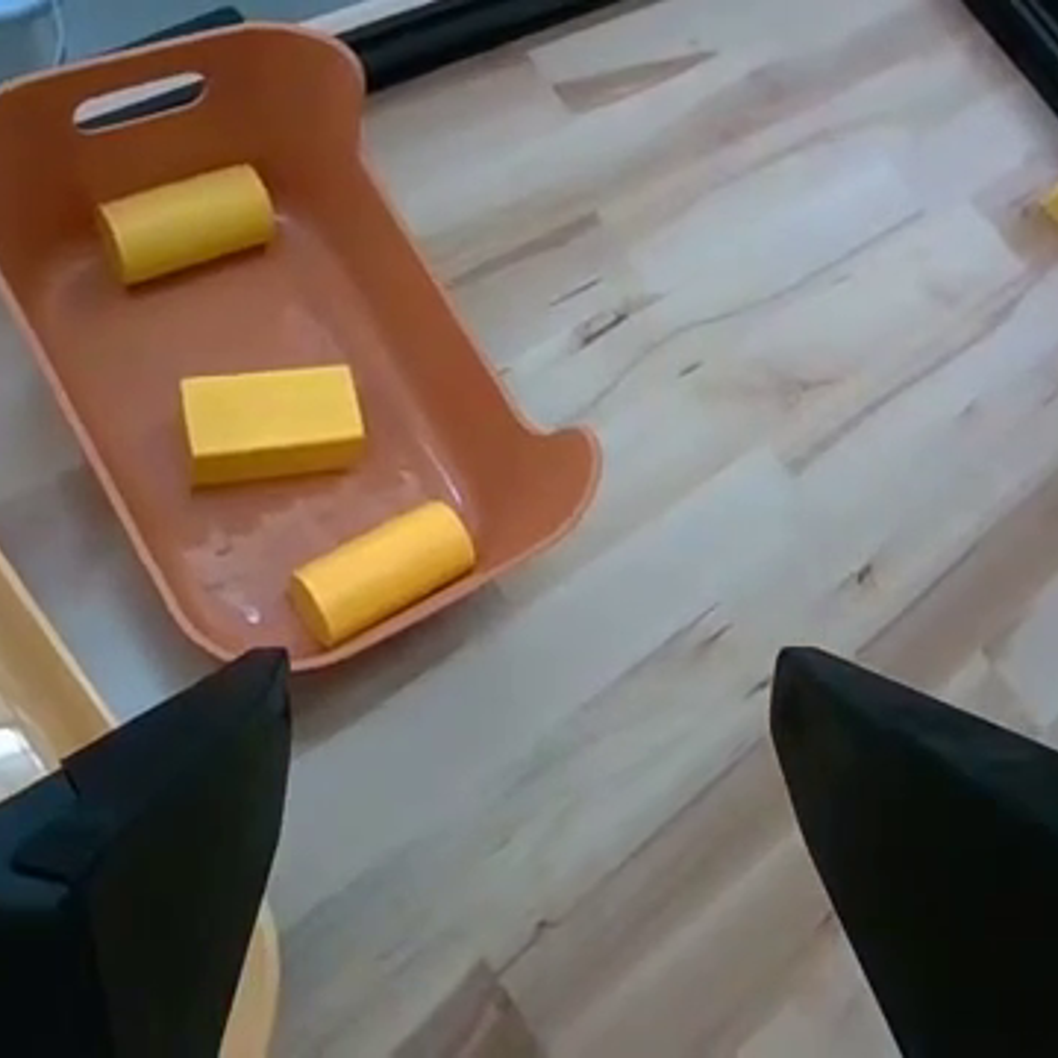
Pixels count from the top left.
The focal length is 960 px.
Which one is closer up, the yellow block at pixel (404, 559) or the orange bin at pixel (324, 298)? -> Closer: the yellow block
